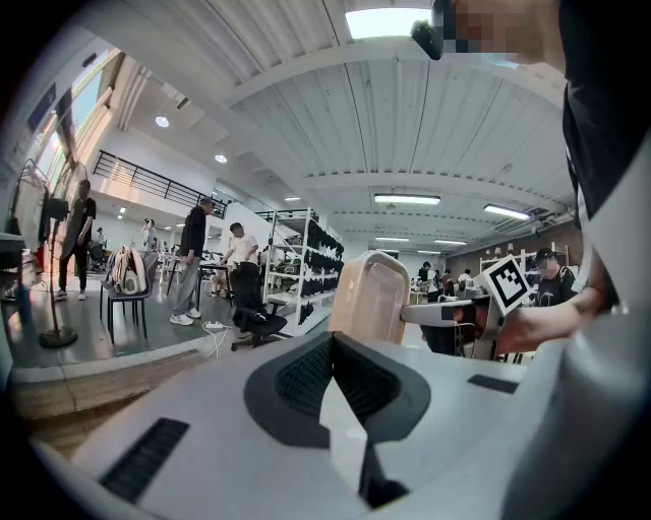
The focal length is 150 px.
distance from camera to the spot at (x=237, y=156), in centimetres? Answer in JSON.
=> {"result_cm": 492.9}
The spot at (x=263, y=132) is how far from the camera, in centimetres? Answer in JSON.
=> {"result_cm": 155.8}
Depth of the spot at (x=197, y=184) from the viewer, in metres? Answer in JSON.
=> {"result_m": 4.597}
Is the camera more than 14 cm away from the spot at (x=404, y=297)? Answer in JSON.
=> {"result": true}
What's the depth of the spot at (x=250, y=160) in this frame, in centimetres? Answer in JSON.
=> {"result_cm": 520.3}
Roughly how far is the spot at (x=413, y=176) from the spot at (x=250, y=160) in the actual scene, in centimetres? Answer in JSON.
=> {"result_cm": 603.7}
